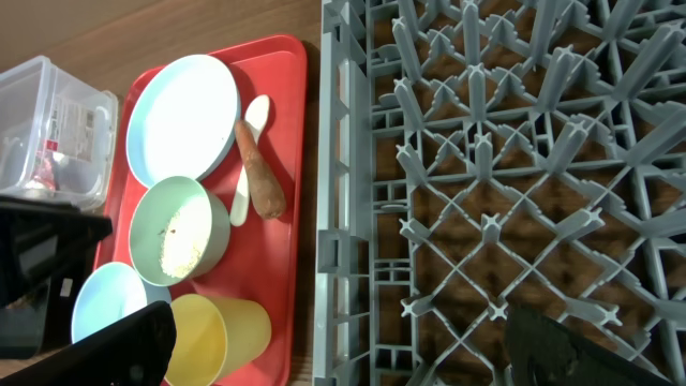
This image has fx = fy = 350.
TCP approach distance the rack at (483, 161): 0.172 m
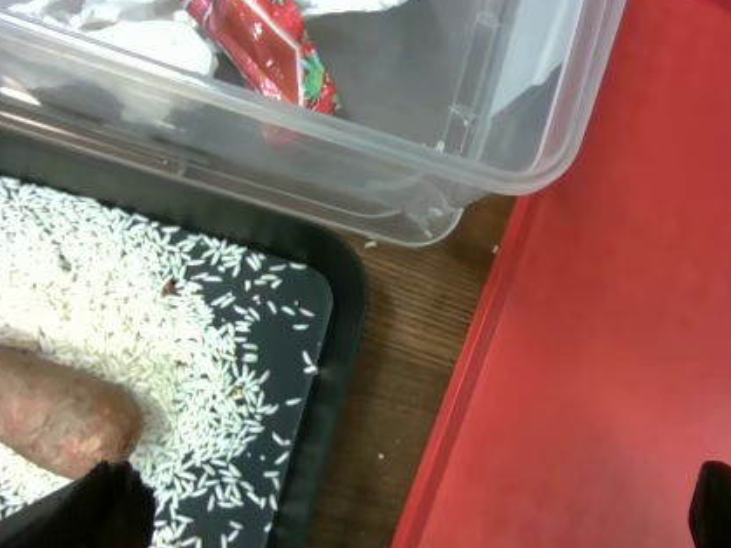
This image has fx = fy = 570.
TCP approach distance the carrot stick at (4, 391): 0.079 m
